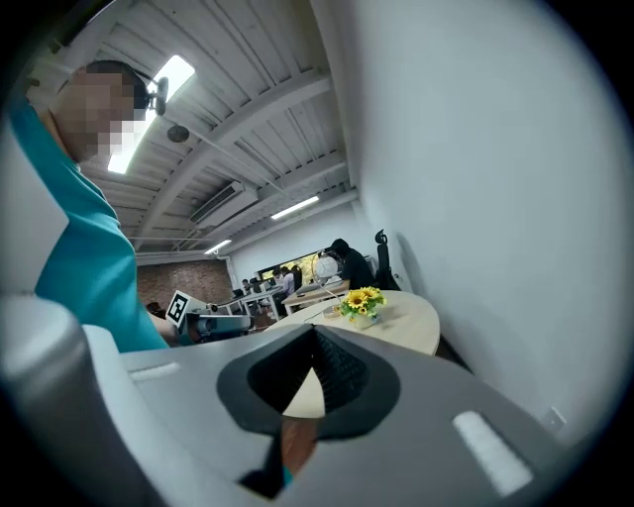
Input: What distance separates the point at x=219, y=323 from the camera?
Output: 8.4 in
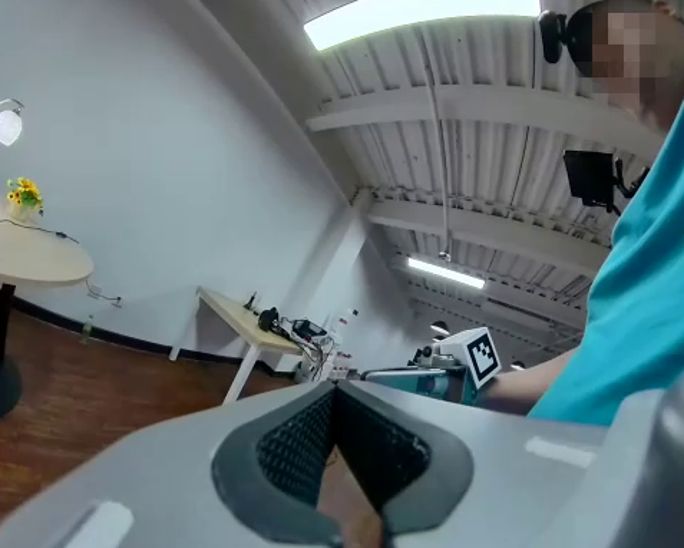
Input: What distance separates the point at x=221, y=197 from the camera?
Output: 67.4 in
